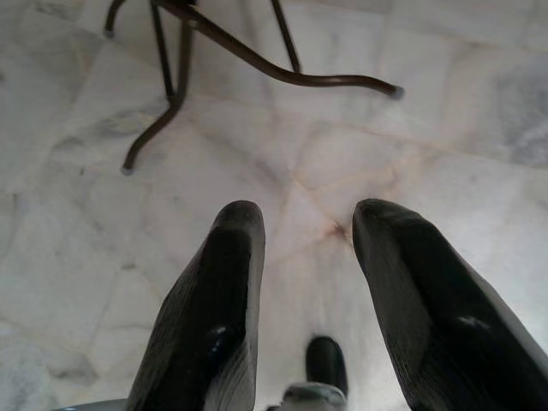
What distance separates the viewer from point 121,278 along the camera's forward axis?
0.789 m

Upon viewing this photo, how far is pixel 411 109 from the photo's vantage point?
2.445 feet

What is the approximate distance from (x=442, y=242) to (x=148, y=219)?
81.3 cm

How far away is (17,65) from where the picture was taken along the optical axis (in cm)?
97.9

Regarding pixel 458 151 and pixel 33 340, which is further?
pixel 33 340

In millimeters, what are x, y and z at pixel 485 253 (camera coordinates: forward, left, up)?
(636, -390, -90)

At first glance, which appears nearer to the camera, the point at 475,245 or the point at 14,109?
the point at 475,245

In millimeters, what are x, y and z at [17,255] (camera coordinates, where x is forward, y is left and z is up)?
(864, 647, -129)

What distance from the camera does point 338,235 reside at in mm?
695

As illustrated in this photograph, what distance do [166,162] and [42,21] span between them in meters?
0.615

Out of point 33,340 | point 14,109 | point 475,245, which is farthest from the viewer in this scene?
point 14,109

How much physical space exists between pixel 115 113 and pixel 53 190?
0.252 metres

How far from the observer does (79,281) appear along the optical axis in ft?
2.669

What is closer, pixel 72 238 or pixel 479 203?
pixel 479 203

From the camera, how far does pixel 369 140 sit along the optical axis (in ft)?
2.404

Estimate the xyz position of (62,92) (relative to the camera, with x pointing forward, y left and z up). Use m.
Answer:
(0.927, 0.575, 0.304)

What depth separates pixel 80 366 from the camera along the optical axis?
75.8cm

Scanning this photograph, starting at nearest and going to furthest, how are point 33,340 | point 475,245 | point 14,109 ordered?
point 475,245
point 33,340
point 14,109

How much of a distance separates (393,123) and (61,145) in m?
0.828

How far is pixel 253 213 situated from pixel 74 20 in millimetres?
1173

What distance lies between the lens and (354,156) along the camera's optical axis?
2.393ft

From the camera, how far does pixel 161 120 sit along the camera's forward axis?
2.373ft

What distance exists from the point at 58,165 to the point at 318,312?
746mm
